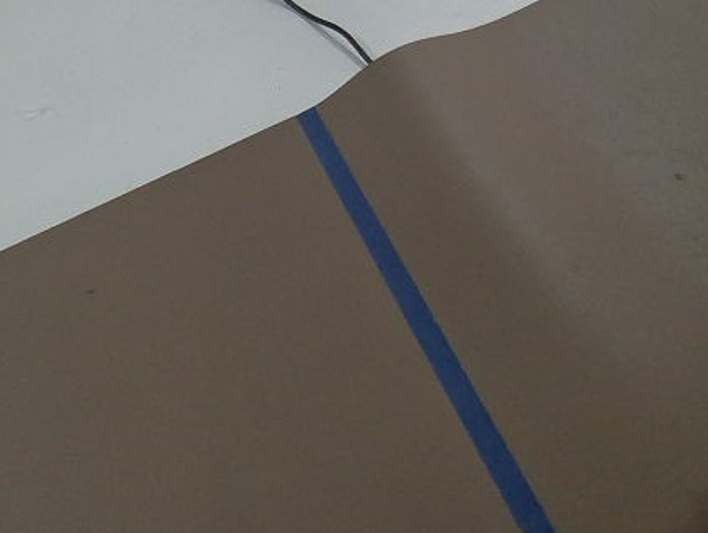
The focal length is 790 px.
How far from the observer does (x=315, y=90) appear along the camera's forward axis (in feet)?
1.71

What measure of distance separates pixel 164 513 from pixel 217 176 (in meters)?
0.15

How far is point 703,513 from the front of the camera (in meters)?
0.26

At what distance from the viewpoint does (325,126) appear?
369 mm

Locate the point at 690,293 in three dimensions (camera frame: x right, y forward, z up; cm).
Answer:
(12.6, 30.2, -1.0)

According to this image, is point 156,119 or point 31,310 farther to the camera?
point 156,119

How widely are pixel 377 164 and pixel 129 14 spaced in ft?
1.08

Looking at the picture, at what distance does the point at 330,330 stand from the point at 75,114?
12.69 inches

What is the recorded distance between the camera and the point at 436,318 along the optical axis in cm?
31.3

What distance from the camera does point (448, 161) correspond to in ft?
1.14

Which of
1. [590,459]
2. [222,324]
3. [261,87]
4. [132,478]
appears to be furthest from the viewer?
[261,87]

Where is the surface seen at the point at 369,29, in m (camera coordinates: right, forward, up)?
(0.010, 0.540, 0.160)

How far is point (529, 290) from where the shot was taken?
1.027 feet

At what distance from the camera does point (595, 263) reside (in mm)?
315

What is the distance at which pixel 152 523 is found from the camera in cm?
29.3

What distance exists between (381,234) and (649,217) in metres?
0.11

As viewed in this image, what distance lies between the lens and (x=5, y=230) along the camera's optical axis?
1.652ft

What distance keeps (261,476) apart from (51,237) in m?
0.16

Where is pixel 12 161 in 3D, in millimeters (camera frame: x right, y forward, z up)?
(-236, 533, 72)

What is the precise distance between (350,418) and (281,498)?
3.9 cm

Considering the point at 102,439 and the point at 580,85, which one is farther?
the point at 580,85

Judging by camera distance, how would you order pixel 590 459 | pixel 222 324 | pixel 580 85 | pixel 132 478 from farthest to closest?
pixel 580 85, pixel 222 324, pixel 132 478, pixel 590 459

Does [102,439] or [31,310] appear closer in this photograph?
[102,439]
